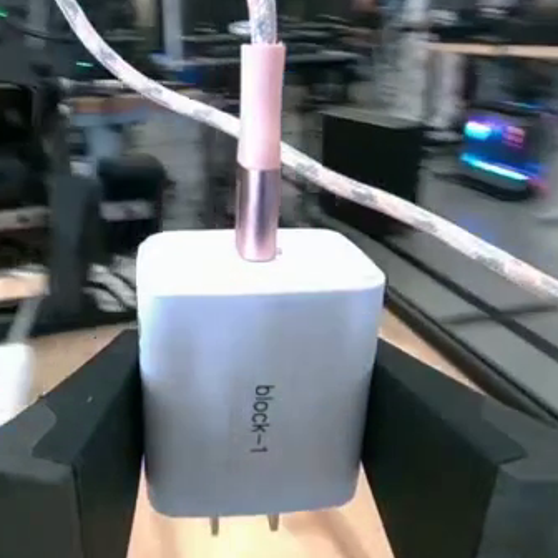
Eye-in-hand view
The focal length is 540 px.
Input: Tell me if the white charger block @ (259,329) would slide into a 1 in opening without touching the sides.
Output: no
